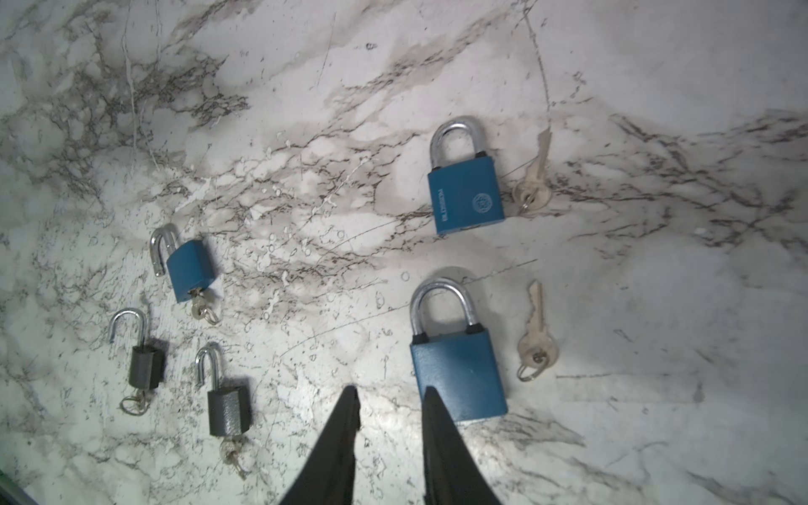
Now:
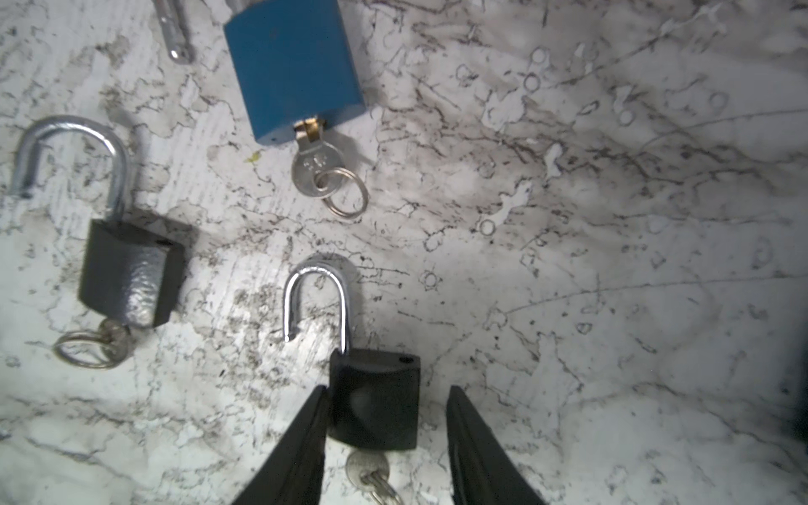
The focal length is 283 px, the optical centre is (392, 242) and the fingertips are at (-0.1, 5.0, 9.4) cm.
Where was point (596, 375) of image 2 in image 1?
[324, 383]
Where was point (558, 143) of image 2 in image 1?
[285, 270]
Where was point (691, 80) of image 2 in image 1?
[328, 229]
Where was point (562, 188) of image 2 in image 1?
[290, 290]
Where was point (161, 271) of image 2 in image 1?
[151, 363]
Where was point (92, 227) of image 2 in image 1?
[132, 349]
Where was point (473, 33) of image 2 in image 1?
[248, 235]
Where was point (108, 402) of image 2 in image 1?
[141, 434]
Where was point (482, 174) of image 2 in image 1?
[260, 291]
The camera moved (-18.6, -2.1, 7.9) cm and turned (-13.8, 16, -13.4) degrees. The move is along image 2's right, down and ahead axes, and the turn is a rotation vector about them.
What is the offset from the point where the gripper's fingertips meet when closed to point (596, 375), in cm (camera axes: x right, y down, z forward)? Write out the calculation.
Match in image 1: (324, 383)
Lens distortion: small
Without the rotation = (324, 383) rotated by (13.8, -16, 13.4) degrees = (216, 289)
Shift in x = 216 - 596 = -380 px
Pixels from centre = 216 - 392 = -176 px
Depth = (focal length * move right - pixels from centre * move ahead) / shift = (283 * (-18.6) - (-176) * 7.9) / (-380) = (-5263.8 - (-1390.4)) / (-380) = -3873.4 / (-380) = 10.2 cm
Right of the camera ≈ 7.4 cm
Down from the camera ≈ 4.5 cm
From the fingertips = (right, down, depth) - fingertips = (7.4, 4.5, 10.2) - (-0.1, 5.0, 9.4) = (7.5, -0.5, 0.8) cm
Would the fingertips close on that exact spot? no
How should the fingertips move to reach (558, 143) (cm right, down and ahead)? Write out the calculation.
Match in image 1: (285, 270)
Lens distortion: small
Without the rotation = (285, 270) rotated by (13.8, -16, 13.4) degrees = (183, 159)
Shift in x = 183 - 558 = -375 px
Pixels from centre = 183 - 392 = -209 px
Depth = (focal length * move right - pixels from centre * move ahead) / shift = (283 * (-18.6) - (-209) * 7.9) / (-375) = (-5263.8 - (-1651.1)) / (-375) = -3612.7 / (-375) = 9.6 cm
Right of the camera ≈ 5.7 cm
Down from the camera ≈ -3.2 cm
From the fingertips = (right, down, depth) - fingertips = (5.7, -3.2, 9.6) - (-0.1, 5.0, 9.4) = (5.8, -8.2, 0.2) cm
Would the fingertips close on that exact spot? no
